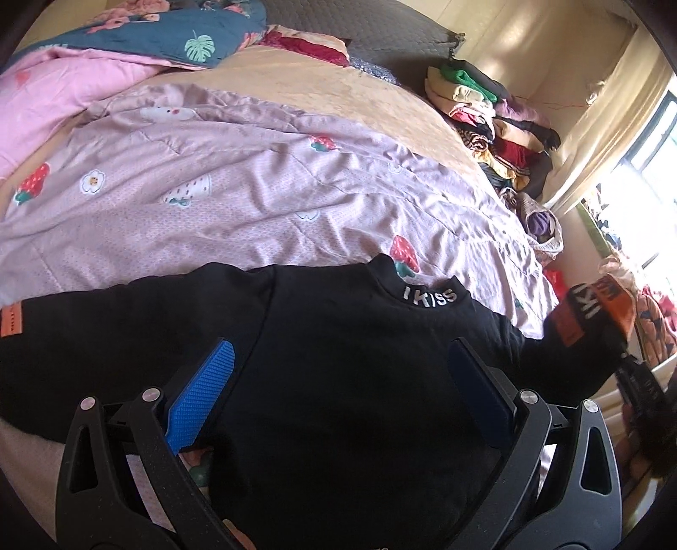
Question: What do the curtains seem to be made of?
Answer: They seem to be made of fabric.

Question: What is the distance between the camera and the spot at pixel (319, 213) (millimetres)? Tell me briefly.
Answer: It's about 314 mm away.

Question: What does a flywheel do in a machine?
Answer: It stores rotational energy and helps keep the machine's speed steady.

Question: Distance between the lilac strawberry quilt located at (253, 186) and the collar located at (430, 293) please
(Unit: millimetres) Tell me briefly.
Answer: Close to 257 mm.

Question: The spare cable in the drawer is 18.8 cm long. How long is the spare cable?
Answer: The spare cable is 18.8 cm long.

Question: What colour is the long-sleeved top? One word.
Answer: Black

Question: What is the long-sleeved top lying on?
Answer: It is lying on a lilac quilt with a strawberry pattern.

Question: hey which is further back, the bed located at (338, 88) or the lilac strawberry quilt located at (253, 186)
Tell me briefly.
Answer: The bed is further away.

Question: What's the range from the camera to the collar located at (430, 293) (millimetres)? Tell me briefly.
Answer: 308 mm from the camera.

